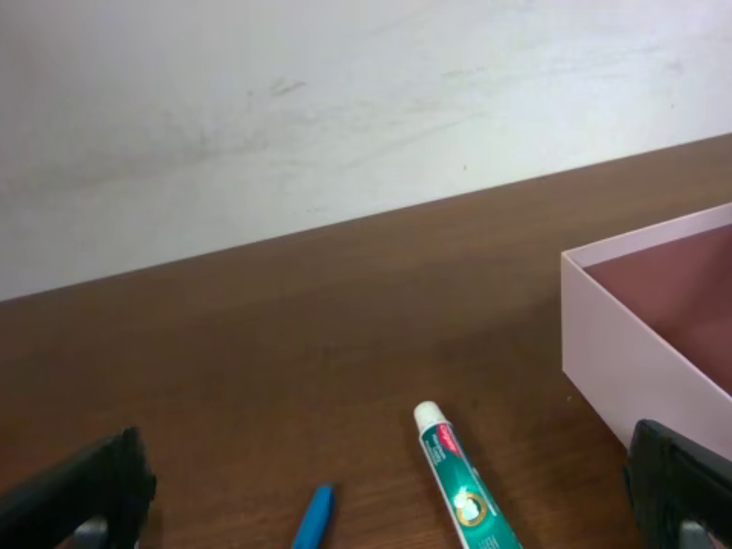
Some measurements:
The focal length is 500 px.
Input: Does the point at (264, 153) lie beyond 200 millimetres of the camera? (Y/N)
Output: Y.
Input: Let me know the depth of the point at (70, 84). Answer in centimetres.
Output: Around 51.6 centimetres.
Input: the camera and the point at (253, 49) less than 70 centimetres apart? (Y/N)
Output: Y.
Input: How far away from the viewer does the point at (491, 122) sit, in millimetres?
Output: Around 571 millimetres.
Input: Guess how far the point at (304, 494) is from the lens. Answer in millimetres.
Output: Around 291 millimetres.
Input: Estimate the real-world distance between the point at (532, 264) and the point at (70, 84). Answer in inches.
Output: Around 19.4 inches.
